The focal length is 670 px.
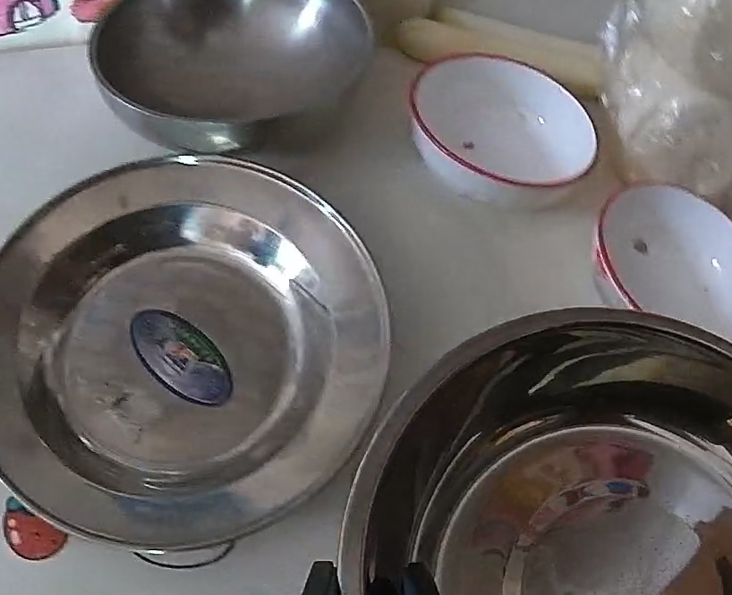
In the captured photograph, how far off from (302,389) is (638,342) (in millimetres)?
124

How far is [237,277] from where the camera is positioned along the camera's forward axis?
0.272 metres

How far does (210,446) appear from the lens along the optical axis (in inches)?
9.20

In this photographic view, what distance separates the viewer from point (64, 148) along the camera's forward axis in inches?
11.82

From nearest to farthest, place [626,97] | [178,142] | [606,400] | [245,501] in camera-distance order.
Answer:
1. [606,400]
2. [245,501]
3. [178,142]
4. [626,97]

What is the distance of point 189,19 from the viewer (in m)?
0.299

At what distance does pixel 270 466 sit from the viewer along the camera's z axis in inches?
8.94

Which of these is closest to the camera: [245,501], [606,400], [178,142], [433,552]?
[433,552]

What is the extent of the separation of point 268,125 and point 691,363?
17.8cm

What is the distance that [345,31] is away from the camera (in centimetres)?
29.9

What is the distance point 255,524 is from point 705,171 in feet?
0.865

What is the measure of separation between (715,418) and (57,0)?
369 millimetres

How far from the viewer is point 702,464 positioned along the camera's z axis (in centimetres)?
18.2

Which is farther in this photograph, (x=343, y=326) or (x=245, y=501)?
(x=343, y=326)

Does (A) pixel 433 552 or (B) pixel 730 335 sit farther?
(B) pixel 730 335

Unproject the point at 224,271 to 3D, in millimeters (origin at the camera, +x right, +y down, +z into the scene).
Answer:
(-58, -12, 273)

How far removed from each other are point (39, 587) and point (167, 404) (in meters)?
0.083

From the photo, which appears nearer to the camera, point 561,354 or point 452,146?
point 561,354

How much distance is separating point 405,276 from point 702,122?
16.0 cm

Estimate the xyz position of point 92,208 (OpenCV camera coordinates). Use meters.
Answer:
(-0.111, -0.040, 0.258)

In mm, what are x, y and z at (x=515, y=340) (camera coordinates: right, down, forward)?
(40, 11, 175)

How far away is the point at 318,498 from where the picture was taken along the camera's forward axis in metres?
0.228

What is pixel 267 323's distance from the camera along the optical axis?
263mm
